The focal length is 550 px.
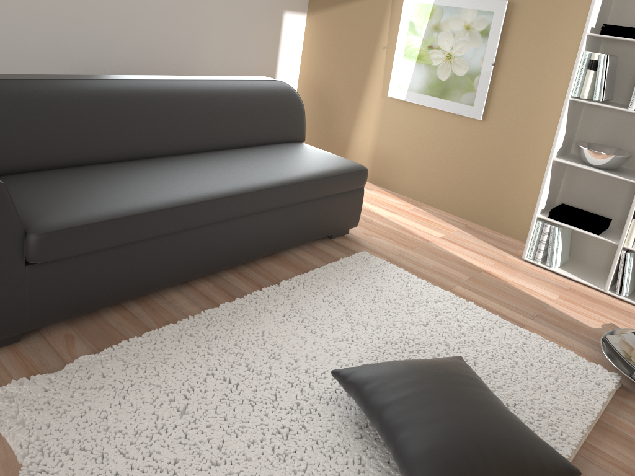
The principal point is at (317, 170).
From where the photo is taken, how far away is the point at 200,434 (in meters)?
1.69

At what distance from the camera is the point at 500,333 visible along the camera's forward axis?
8.22 feet

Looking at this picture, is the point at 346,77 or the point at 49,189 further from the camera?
the point at 346,77

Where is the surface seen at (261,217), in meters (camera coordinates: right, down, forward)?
(-0.28, 0.24, 2.76)

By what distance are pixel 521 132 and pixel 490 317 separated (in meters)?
1.53

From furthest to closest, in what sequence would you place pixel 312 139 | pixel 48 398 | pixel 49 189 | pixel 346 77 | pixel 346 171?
pixel 312 139 > pixel 346 77 > pixel 346 171 > pixel 49 189 > pixel 48 398

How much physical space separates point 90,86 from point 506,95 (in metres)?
2.63

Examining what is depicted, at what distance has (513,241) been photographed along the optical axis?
3761 mm

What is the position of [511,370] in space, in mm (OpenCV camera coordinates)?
(798, 824, 2242)

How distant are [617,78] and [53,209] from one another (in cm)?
311

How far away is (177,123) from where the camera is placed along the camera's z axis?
9.67 ft

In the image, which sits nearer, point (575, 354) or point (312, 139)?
point (575, 354)

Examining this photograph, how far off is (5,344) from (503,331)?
6.78 ft

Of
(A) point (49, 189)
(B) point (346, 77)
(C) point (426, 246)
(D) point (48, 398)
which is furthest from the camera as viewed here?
(B) point (346, 77)

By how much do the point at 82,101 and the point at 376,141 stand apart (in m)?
2.49

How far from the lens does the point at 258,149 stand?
3.27 meters

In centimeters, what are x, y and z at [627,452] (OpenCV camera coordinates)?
(109, 100, 193)

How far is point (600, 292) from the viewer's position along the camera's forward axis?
316 cm

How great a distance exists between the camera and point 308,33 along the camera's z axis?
486cm

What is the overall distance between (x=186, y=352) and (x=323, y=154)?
1637mm

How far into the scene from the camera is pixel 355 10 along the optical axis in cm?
449

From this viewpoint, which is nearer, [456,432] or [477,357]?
[456,432]

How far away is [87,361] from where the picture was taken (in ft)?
6.43
